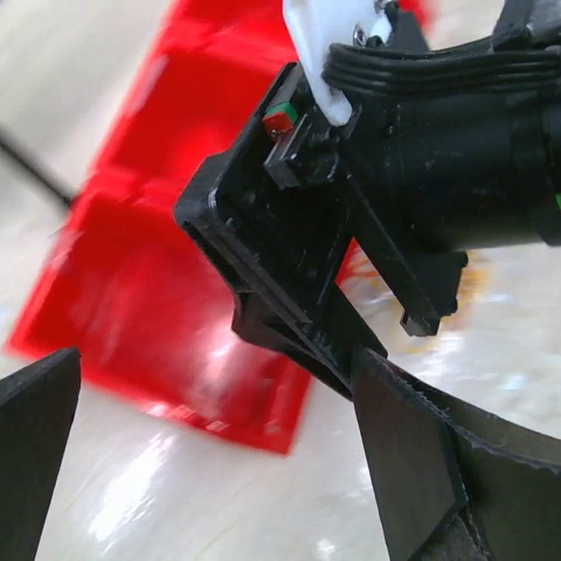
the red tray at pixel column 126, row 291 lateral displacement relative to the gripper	Left 7.5 centimeters
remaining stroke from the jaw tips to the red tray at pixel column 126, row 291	14.9 centimeters
